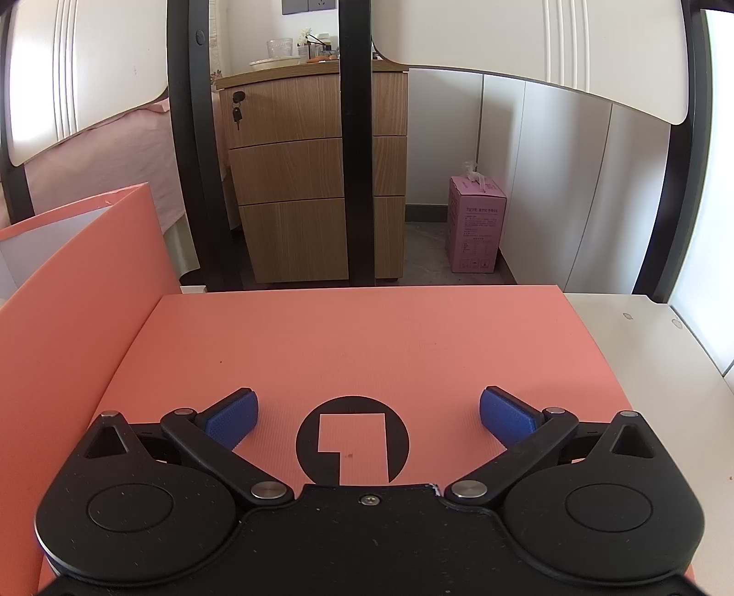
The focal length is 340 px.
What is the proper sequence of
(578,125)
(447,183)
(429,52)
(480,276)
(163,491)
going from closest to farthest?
(163,491) < (429,52) < (578,125) < (480,276) < (447,183)

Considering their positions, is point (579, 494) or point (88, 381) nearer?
point (579, 494)

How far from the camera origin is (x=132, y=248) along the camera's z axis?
188 millimetres

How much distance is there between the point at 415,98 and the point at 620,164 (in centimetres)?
77.9

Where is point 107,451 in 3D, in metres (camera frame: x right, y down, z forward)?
(-0.066, 0.035, 0.060)

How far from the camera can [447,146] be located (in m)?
1.030

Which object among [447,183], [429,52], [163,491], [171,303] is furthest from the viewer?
[447,183]

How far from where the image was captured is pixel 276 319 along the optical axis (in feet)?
0.660

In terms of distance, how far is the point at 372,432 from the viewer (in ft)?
0.466

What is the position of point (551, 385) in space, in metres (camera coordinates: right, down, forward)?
(0.092, 0.039, 0.156)

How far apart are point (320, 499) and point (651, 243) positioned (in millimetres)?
382

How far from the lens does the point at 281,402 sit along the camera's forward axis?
15.5 centimetres

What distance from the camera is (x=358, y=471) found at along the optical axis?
128 mm

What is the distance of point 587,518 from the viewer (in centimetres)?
4.2

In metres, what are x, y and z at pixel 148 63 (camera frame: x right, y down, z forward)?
(-0.179, -0.197, 0.174)

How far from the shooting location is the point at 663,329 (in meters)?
0.233

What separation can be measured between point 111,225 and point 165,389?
0.361 ft

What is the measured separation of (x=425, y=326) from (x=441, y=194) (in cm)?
106.0

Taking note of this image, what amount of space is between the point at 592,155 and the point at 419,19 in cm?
40.4

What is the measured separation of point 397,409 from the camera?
151 millimetres

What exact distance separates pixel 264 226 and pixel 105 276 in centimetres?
64.3

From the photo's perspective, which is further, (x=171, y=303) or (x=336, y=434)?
(x=171, y=303)
